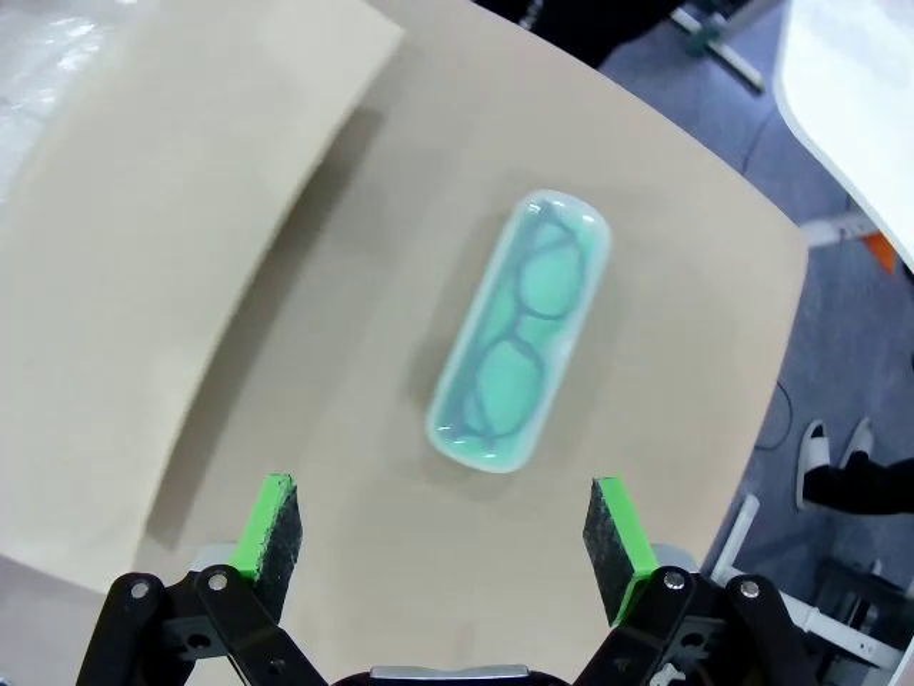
- What distance separates the mint case from the camera, in millimetres? No need to be exact.
- 299 mm.
- What width must the gripper clear to close on the mint case, in millimetres? No need to be exact.
- 68 mm.
- The mint case — how long is it, in millimetres? No need to be exact.
- 174 mm.
